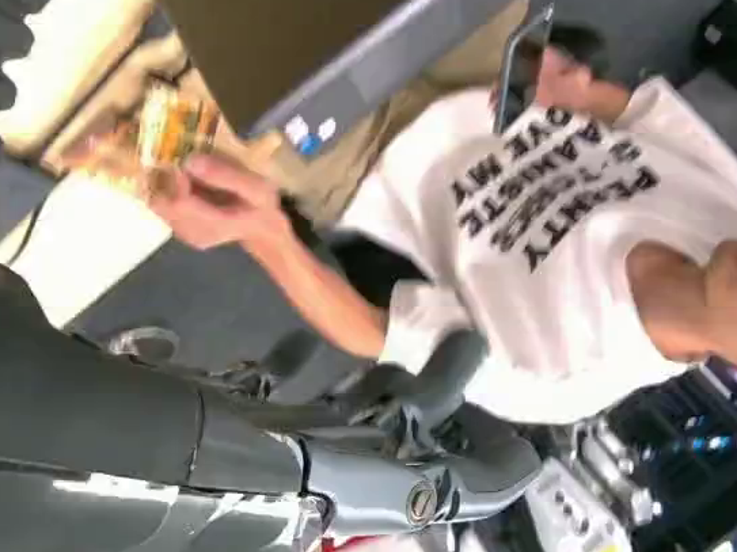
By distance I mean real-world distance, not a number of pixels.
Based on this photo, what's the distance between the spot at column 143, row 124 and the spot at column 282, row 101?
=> about 307 mm
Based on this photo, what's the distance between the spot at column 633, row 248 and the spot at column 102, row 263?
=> about 594 mm
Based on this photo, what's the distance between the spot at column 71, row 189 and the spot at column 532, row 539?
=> about 1716 mm
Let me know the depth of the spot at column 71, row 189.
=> about 464 mm
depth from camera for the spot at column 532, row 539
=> about 1757 mm
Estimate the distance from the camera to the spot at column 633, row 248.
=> about 711 mm
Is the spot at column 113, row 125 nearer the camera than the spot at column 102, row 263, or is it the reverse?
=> the spot at column 113, row 125
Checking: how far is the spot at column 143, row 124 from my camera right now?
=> about 440 mm
